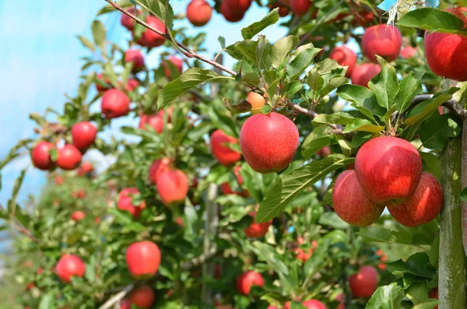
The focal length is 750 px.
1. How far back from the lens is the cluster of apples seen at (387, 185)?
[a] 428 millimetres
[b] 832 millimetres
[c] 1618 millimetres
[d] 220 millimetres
b
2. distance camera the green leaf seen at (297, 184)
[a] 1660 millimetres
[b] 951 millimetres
b
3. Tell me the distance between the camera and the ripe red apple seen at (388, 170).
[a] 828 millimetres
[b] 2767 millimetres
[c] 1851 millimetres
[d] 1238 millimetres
a
